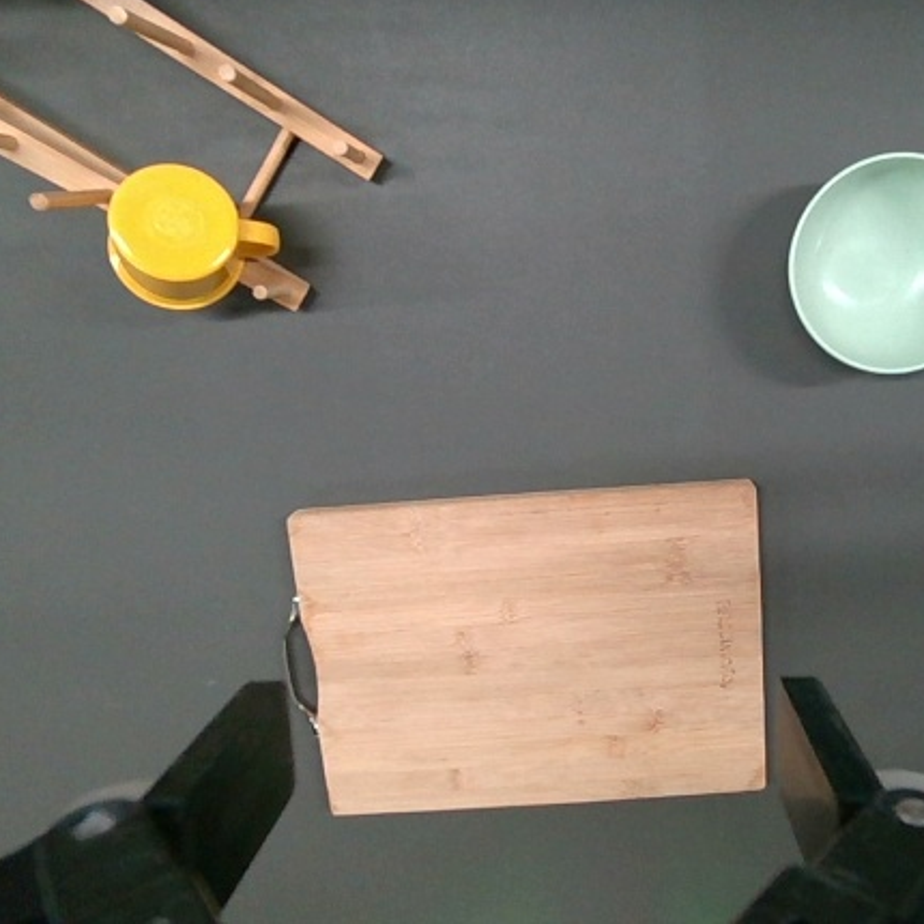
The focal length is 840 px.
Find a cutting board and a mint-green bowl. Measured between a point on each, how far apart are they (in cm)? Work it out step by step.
Cutting board: pixel (523, 650), depth ~ 60.4 cm
Mint-green bowl: pixel (899, 252), depth ~ 55.2 cm
Offset across the image ~ 37.7 cm
Depth offset = 60.4 - 55.2 = 5.2 cm
Total distance = sqrt(offset across the image**2 + depth offset**2) = sqrt(37.7**2 + 5.2**2) = 38.1 cm
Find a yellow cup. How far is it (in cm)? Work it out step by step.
Pixel: (183, 246)
Edges: (117, 191), (235, 284)
Size in the image = sqrt((235 - 117)**2 + (284 - 191)**2) = 150 px
Real size ~ 8.6 cm
Distance = focal length * real size / size in the image = 840 * 8.6 / 150 = 48.2 cm
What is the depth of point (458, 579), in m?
0.59
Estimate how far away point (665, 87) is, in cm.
54.6
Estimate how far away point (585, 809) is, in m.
0.64
